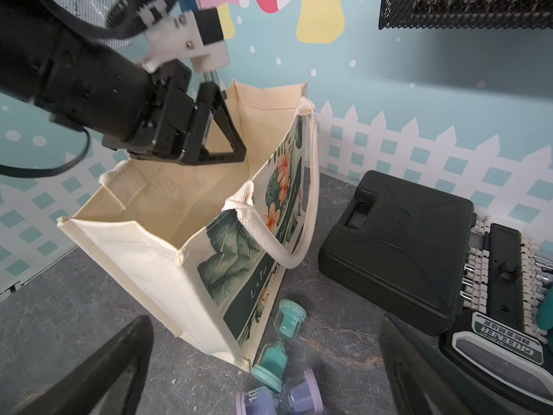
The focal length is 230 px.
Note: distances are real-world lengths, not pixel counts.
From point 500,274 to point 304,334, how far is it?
321 millimetres

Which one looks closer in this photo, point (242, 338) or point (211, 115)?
point (211, 115)

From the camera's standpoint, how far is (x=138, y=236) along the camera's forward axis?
7.07 inches

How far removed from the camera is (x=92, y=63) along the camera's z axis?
0.139 meters

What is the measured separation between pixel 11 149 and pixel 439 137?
0.825 m

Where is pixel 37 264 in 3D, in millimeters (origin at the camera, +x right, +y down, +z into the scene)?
(-569, 126, 529)

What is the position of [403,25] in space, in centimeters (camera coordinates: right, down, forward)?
(13.2, -17.6, 24.1)

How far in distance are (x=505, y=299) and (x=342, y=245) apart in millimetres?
243

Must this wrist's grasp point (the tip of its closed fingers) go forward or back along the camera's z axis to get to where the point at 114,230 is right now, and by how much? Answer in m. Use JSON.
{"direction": "forward", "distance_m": 0.087}

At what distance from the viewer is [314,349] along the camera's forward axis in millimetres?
347

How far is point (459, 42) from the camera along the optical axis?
355 millimetres

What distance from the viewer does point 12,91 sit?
0.413 ft

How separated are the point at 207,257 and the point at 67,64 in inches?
5.82

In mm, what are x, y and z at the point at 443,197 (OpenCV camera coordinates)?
(299, -17, 431)

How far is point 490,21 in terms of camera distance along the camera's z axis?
0.673 feet

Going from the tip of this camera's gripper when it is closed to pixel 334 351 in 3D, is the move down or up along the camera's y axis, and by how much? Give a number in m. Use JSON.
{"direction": "down", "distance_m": 0.145}

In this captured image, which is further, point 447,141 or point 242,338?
point 447,141

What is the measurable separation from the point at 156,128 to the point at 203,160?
5.2 cm

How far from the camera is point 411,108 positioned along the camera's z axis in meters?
0.443

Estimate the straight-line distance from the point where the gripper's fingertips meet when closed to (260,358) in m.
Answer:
0.292

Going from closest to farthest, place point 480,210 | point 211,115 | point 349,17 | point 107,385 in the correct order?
point 107,385
point 211,115
point 349,17
point 480,210

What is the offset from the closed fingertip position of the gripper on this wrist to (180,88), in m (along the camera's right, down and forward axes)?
(-0.069, -0.132, 0.073)

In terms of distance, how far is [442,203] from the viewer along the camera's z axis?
1.387 feet

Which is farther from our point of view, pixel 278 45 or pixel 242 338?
pixel 278 45

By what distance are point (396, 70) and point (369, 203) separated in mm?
229

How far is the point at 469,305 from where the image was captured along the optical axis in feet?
1.185

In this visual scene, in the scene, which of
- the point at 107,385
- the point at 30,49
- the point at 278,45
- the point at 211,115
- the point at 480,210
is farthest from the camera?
the point at 278,45
